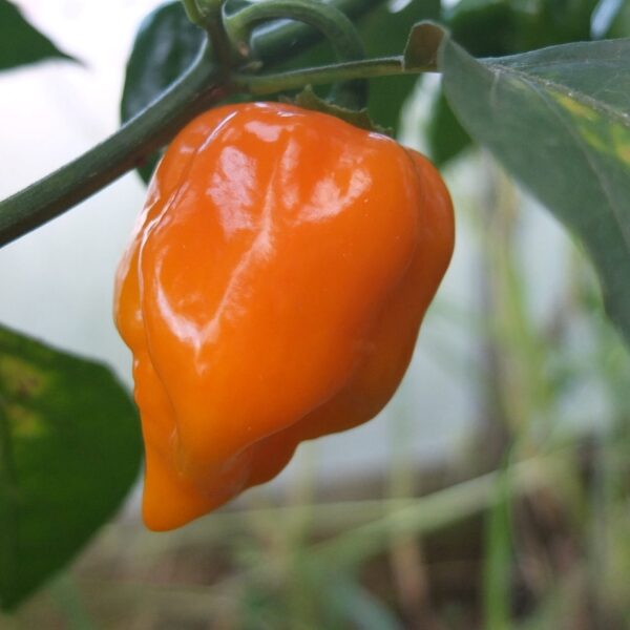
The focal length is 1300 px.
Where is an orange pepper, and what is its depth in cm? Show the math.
Location: (272, 295)
Opposite edges: (159, 528), (354, 128)
Apparent size = √((354 − 159)² + (528 − 128)²) = 445 px
Actual size ≈ 4.8 cm
Distance = focal length × actual size ÷ apparent size = 1300 × 4.8 ÷ 445 = 14.0 cm
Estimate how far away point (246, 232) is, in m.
0.139
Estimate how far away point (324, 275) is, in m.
0.137
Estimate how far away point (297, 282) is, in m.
0.137
